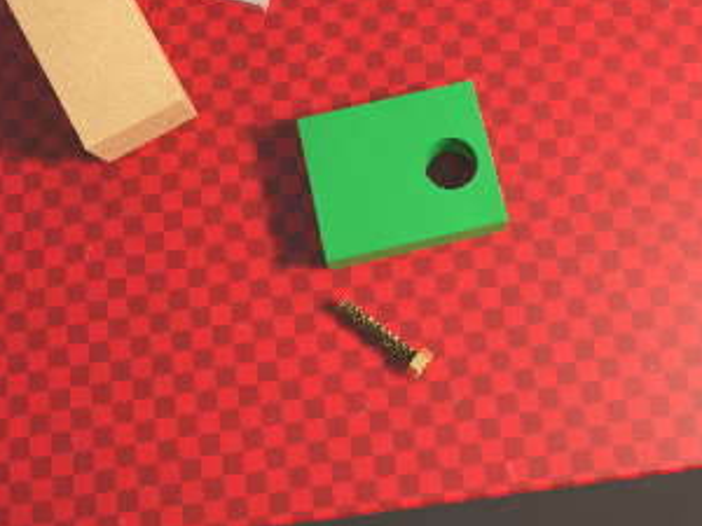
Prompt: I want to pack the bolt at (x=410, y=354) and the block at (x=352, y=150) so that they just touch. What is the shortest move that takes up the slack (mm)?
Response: 16

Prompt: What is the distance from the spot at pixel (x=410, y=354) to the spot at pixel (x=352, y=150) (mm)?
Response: 100

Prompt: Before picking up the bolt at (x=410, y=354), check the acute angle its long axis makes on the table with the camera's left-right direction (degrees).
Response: 38

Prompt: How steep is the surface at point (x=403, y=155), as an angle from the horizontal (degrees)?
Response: 0

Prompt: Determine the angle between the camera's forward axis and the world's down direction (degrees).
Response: 12

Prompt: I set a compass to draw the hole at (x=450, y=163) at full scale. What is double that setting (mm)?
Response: 26

